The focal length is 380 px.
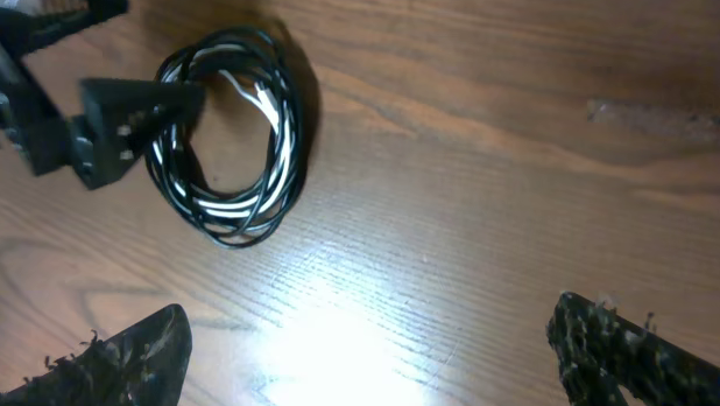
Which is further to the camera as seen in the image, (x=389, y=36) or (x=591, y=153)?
(x=389, y=36)

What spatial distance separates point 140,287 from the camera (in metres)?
0.331

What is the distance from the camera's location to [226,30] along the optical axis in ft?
0.930

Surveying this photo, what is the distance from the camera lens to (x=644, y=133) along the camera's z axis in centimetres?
22.8

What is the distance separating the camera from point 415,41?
26.1cm

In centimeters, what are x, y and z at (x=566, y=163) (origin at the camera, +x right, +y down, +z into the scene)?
(13.2, -2.5, 24.0)

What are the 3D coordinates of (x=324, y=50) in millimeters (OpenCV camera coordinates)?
(-26, -112, 278)

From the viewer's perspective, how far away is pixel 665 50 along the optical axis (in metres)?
0.223

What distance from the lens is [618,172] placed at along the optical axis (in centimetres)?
23.3

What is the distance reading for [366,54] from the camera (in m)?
0.270

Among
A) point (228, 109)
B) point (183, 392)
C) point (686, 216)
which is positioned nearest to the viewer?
point (686, 216)

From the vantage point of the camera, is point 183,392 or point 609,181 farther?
point 183,392

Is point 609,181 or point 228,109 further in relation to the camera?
point 228,109

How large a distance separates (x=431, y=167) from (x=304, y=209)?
9.9 centimetres

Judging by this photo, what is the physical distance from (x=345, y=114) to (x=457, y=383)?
20.6 centimetres

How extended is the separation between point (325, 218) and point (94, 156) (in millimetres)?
148

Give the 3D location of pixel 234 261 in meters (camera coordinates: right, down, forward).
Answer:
(-0.101, 0.048, 0.305)

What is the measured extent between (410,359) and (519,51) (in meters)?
0.223

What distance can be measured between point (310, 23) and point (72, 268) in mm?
311

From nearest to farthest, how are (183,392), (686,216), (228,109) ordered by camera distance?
(686,216) → (228,109) → (183,392)

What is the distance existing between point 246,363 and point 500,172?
0.807ft

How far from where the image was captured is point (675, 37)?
0.222 m

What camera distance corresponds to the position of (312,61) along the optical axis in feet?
0.921
